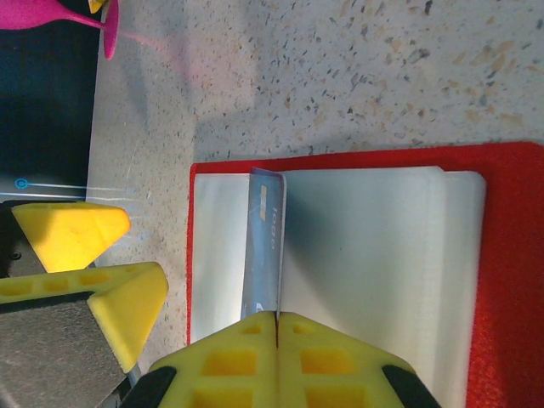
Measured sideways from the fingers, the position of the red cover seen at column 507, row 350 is 5 centimetres to the right.
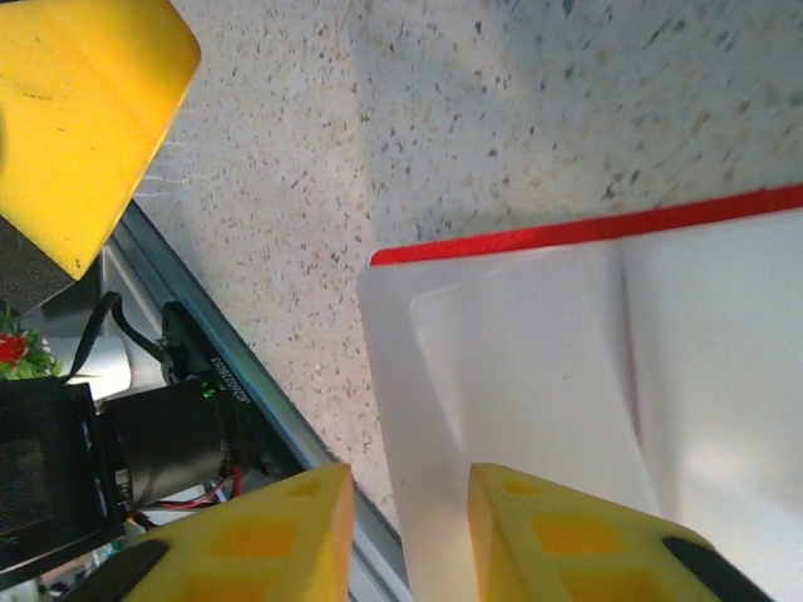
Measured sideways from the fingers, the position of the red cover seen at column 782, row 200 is 7 centimetres to the right.
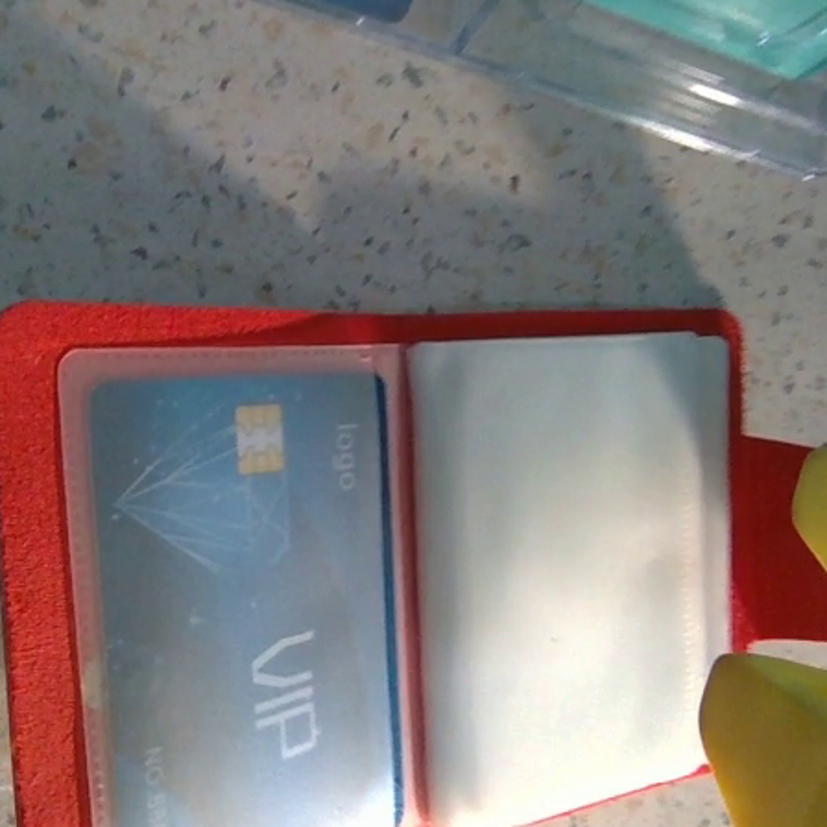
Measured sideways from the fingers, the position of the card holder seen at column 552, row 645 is 4 centimetres to the right.
